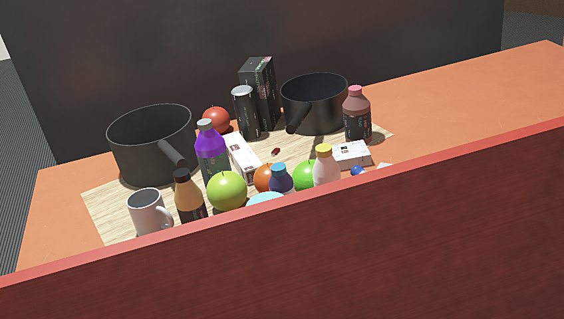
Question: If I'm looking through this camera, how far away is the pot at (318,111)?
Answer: 4 ft

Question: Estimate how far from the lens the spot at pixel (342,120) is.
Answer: 4 ft

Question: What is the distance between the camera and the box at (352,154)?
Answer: 4 ft

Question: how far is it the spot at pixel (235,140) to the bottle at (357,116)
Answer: 1 ft

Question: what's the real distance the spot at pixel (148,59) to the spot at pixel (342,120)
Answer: 2 ft

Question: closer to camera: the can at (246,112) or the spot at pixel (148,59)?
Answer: The can at (246,112)

